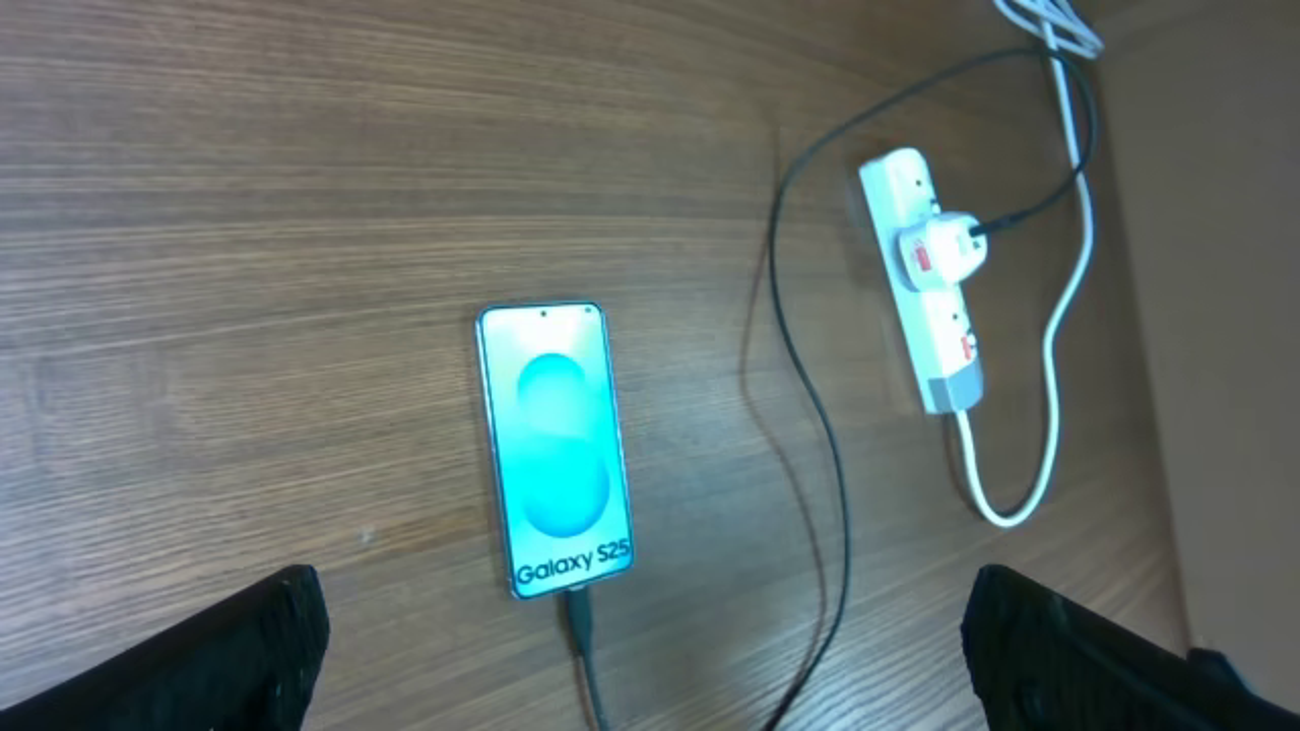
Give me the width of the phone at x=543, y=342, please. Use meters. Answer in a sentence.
The real width of the phone at x=543, y=342 is roughly 0.068 m.
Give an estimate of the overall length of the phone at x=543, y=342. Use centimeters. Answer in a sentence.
Measured along its longest side, the phone at x=543, y=342 is about 14.3 cm.
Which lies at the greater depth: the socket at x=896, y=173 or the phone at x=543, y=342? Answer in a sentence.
Seen from the camera, of the socket at x=896, y=173 and the phone at x=543, y=342 the further one is the socket.
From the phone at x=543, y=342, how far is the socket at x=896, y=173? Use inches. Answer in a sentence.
The segment joining the phone at x=543, y=342 and the socket at x=896, y=173 has a length of 12.1 in.
